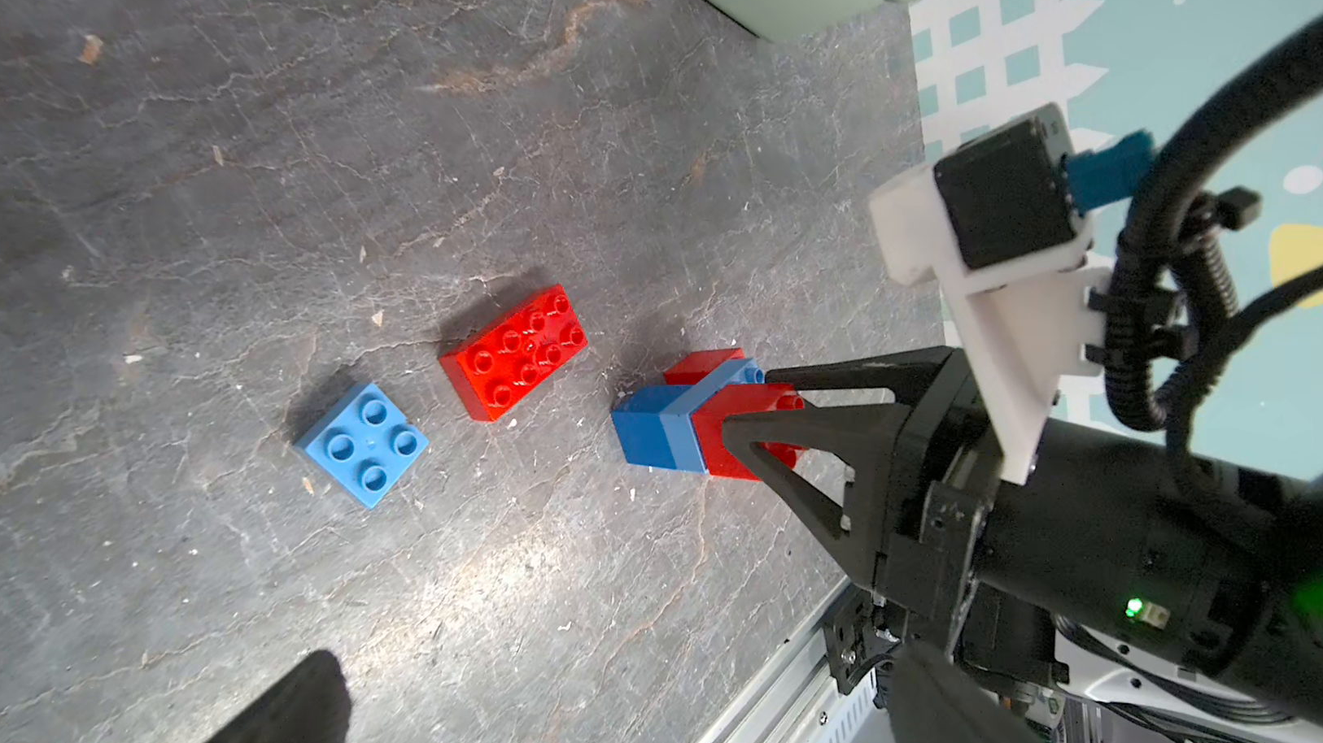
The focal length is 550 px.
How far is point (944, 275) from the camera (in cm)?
16.1
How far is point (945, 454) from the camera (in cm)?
17.9
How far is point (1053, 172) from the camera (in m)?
0.139
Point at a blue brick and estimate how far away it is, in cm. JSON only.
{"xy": [360, 443], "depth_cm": 19.7}
